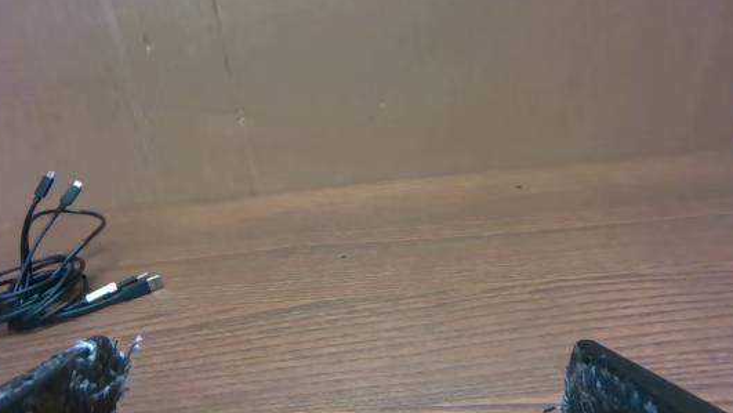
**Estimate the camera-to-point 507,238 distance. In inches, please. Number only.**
18.5

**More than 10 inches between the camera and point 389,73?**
yes

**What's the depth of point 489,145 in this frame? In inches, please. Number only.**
23.8

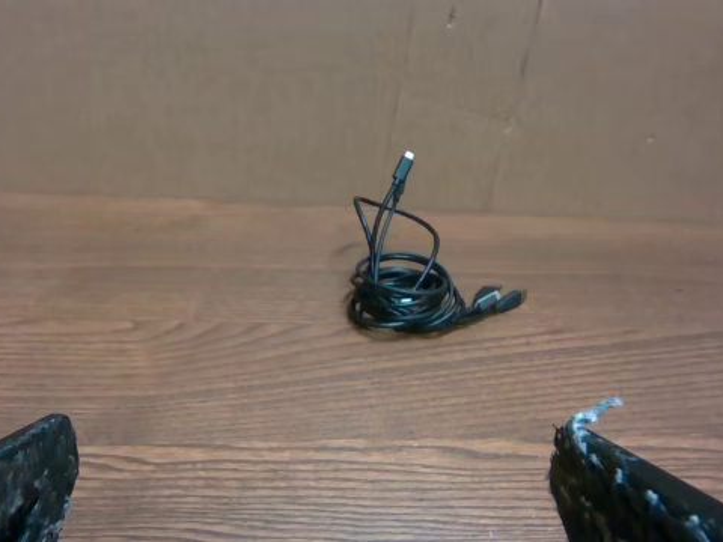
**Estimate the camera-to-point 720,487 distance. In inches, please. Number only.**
12.5

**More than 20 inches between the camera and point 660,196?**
yes

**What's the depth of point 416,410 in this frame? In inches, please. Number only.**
13.3

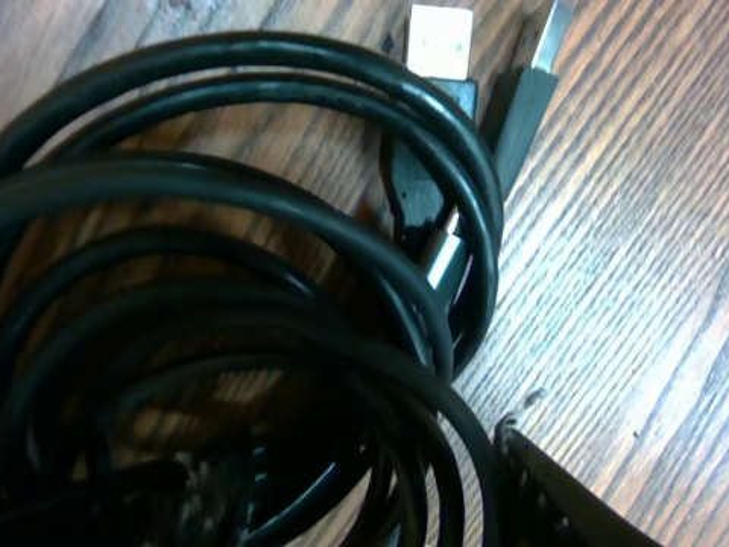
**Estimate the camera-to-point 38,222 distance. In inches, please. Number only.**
3.7

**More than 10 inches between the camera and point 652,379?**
no

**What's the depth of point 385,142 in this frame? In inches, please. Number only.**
3.9

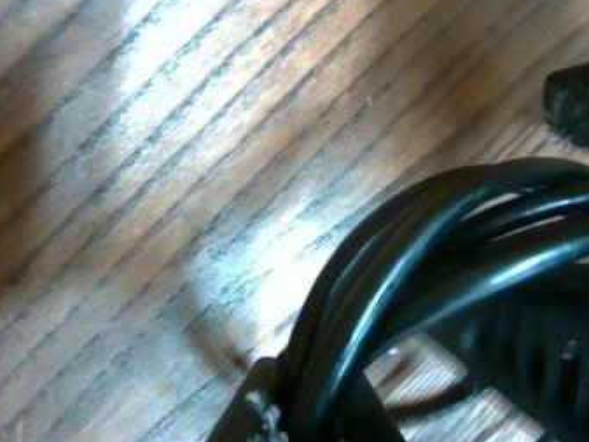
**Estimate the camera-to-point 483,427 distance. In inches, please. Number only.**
7.0

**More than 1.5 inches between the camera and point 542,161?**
yes

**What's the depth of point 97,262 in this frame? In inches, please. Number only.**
4.3

